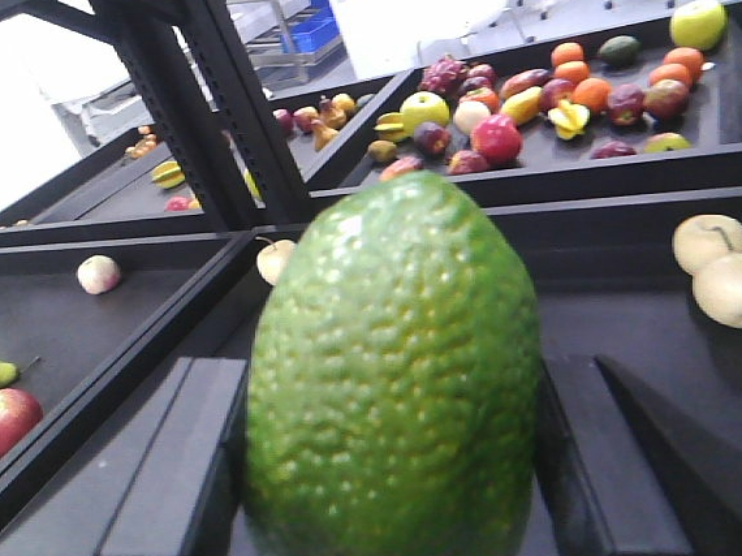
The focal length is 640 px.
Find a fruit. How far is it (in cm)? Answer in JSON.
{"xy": [393, 371], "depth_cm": 10.2}
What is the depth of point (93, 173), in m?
2.220
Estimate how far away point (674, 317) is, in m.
0.767
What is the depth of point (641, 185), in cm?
97.2
